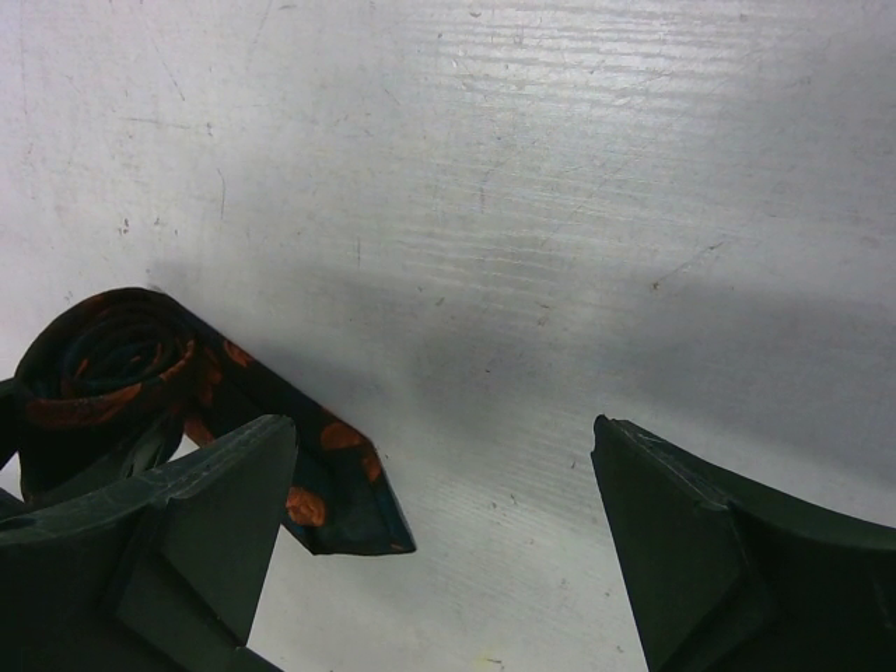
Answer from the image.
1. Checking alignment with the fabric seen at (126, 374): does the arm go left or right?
left
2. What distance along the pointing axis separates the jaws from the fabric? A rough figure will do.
5cm
